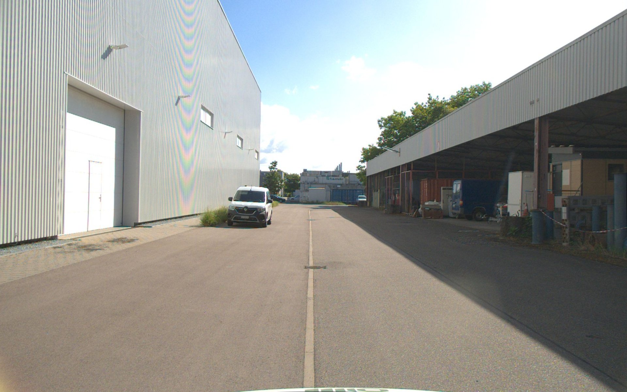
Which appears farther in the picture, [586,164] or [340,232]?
[340,232]

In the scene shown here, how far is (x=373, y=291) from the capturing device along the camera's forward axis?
8650 millimetres

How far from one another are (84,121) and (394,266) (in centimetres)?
1162

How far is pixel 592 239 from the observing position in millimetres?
13807

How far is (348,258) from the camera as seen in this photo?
13.2 m

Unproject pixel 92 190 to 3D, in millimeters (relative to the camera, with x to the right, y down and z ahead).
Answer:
(-7702, -87, 17984)

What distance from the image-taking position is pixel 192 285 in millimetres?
8977

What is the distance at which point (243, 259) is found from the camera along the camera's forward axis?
12.7m

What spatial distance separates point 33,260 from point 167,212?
47.0ft

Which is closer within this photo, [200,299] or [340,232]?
[200,299]

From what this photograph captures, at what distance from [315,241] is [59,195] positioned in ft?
26.8

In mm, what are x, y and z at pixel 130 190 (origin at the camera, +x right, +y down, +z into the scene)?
(-7465, -67, 20933)

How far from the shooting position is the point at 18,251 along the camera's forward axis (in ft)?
38.5

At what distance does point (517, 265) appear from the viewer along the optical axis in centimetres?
1114

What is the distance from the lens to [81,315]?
6366mm

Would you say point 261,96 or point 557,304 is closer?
point 557,304

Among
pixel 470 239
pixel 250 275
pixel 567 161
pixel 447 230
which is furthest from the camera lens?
pixel 447 230

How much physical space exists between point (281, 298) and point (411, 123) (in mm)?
71364

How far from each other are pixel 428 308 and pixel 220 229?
621 inches

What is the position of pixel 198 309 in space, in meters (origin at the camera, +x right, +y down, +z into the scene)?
(-1.62, 1.50, 7.11)

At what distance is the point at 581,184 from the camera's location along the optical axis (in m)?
18.6

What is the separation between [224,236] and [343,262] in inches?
290

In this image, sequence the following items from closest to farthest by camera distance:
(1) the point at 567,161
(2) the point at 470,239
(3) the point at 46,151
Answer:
(3) the point at 46,151 < (2) the point at 470,239 < (1) the point at 567,161
